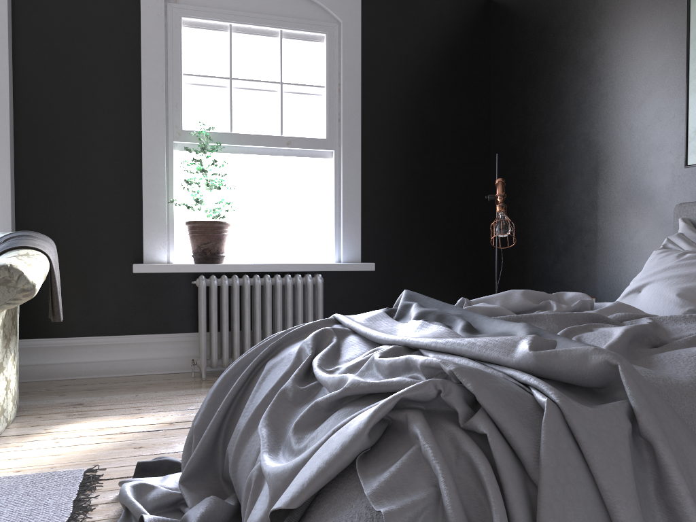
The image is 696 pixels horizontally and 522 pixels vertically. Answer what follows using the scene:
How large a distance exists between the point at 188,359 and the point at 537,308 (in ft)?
10.5

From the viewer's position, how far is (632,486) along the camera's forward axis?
1176mm

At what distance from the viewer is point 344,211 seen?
5.32 meters

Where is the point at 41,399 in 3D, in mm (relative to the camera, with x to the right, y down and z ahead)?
(-2082, 861, 4088)

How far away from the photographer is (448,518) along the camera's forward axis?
44.7 inches

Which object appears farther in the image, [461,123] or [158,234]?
[461,123]

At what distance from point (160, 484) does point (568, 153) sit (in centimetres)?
390

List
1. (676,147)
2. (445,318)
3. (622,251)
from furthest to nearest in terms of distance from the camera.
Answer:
(622,251), (676,147), (445,318)

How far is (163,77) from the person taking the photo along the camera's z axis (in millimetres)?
4813

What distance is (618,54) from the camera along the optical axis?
4.29 m

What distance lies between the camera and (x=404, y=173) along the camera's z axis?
5637 millimetres

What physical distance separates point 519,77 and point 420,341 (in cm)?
432

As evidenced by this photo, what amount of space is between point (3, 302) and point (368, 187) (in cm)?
325

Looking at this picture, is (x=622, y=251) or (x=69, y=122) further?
(x=69, y=122)

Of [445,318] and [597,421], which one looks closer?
[597,421]

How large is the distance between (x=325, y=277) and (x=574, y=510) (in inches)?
171

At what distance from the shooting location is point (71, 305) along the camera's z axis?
188 inches

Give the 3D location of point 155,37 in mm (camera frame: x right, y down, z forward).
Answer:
(-1530, -1868, 4784)

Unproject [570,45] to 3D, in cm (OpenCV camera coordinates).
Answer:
(176, -180, 477)

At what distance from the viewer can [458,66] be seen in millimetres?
5777

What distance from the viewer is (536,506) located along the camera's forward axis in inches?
46.6

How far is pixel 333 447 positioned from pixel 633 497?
62 centimetres

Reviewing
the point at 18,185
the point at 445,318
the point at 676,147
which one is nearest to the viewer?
the point at 445,318
